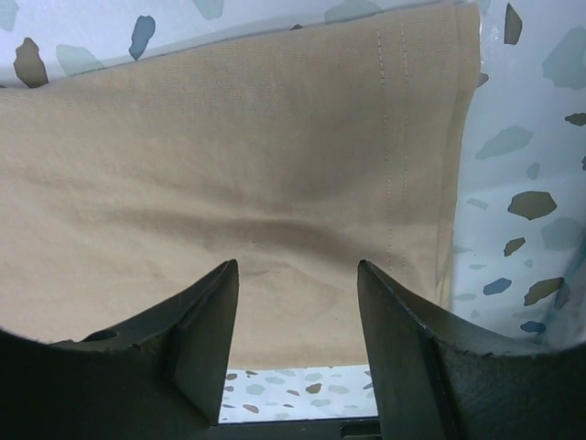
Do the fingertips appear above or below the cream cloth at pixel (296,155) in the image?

Below

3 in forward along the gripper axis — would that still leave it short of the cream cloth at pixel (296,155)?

No

